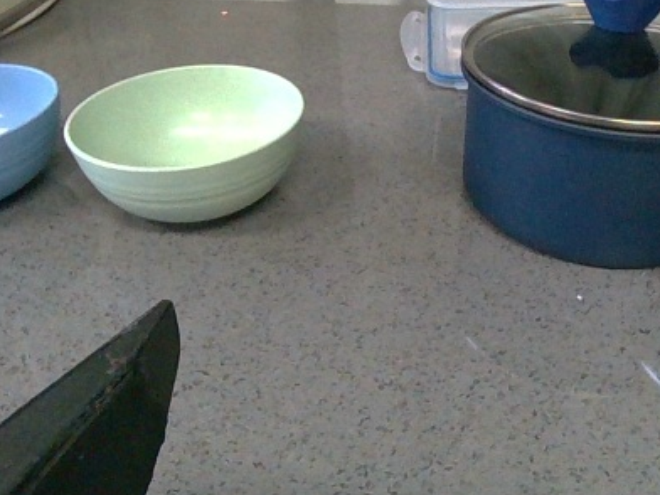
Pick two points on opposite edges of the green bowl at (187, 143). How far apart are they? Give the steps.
Actual size ~ 12.3 cm
Opposite edges: (68, 143), (295, 143)
Size in the image = 295 - 68 = 227 px
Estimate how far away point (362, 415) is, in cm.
27.2
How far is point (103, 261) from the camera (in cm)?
35.9
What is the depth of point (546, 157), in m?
0.328
